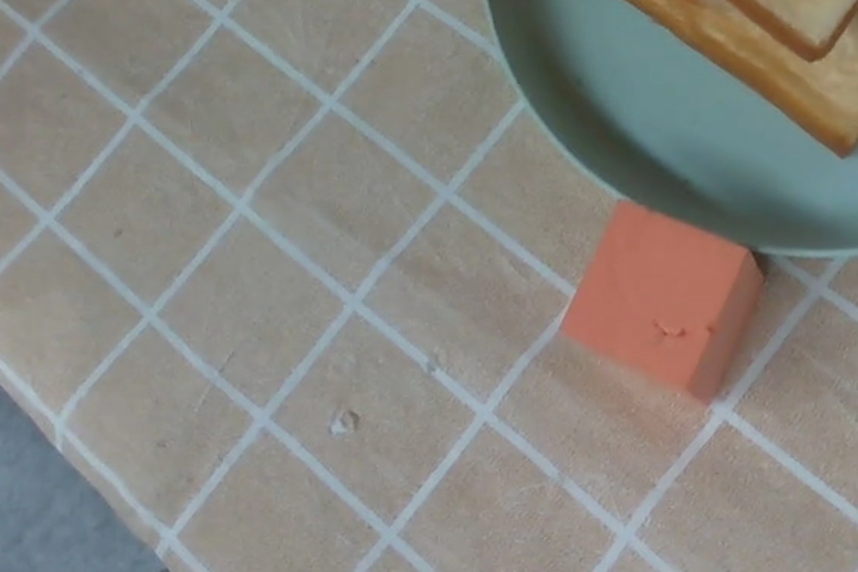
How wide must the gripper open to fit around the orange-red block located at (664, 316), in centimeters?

My estimate is 4.3 centimeters.

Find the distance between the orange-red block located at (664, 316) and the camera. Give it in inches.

12.7 inches, roughly.

